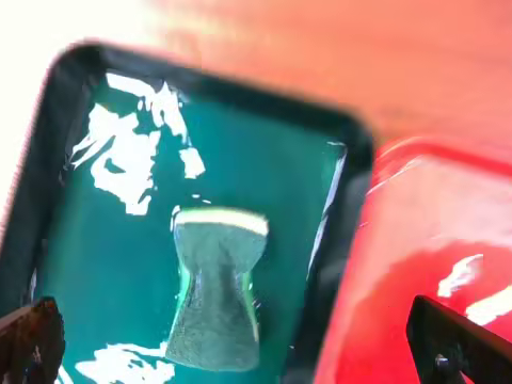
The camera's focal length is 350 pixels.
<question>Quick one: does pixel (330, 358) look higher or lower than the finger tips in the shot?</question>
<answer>Lower.</answer>
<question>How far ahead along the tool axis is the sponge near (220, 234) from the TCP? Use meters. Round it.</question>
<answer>About 0.09 m.</answer>
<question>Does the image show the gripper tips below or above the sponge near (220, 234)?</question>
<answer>Below.</answer>
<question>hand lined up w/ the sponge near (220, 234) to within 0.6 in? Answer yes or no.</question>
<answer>No.</answer>
